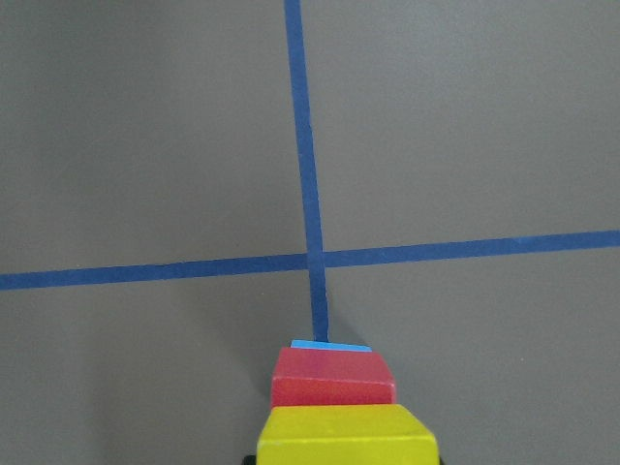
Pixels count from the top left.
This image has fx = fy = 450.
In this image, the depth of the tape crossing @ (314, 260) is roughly 27.7 cm.
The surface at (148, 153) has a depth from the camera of 28.0 cm.
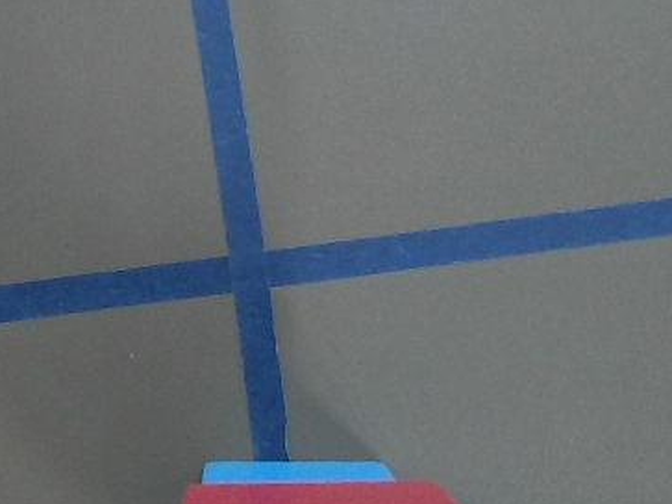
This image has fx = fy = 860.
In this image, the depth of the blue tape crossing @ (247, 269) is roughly 23.1 cm.
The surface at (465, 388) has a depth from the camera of 23.7 cm.
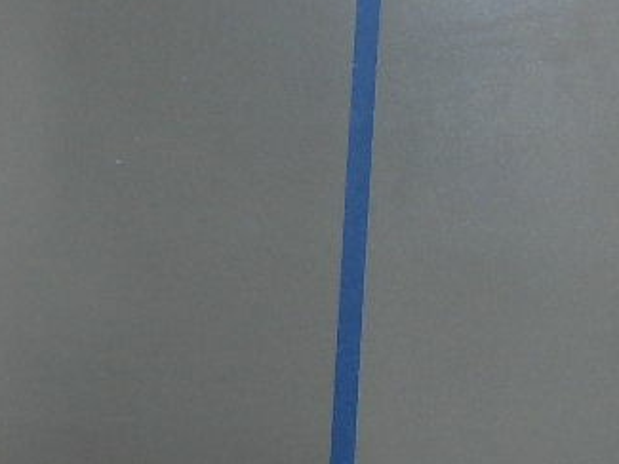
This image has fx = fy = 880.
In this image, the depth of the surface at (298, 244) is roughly 36.6 cm.
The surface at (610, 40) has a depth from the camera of 37.4 cm.
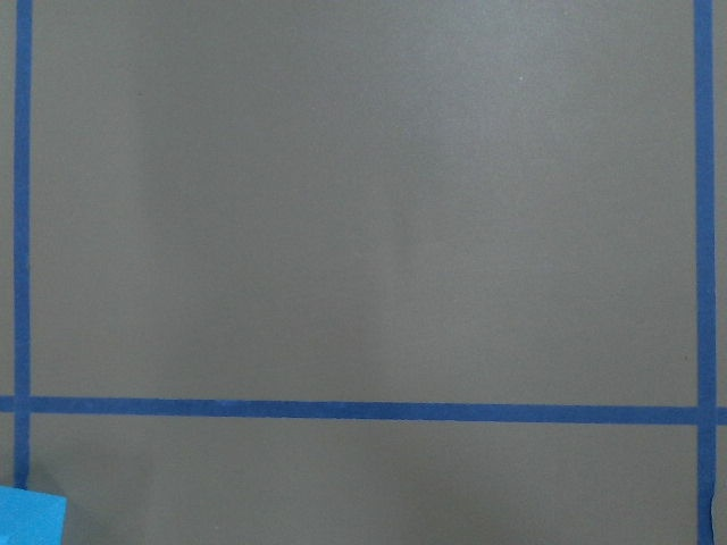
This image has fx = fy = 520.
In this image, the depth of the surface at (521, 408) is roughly 29.4 cm.
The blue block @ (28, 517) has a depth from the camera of 28.2 cm.
